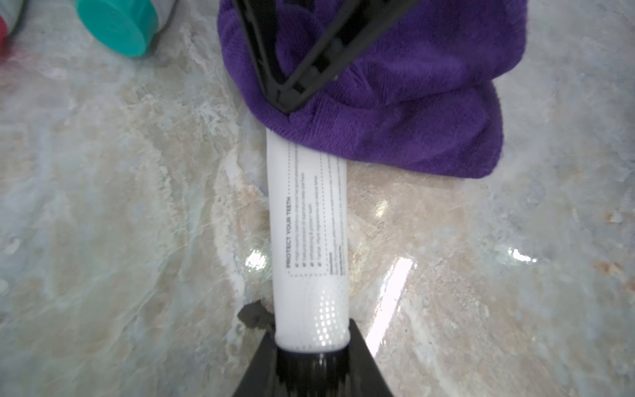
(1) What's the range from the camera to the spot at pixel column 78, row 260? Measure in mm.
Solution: 98
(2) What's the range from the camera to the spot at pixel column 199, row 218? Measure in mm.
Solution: 107
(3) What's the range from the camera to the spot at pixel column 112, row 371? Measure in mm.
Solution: 90
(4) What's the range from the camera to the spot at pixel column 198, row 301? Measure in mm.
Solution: 98
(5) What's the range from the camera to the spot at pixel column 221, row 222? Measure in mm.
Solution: 107
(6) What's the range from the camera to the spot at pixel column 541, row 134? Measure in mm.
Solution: 140
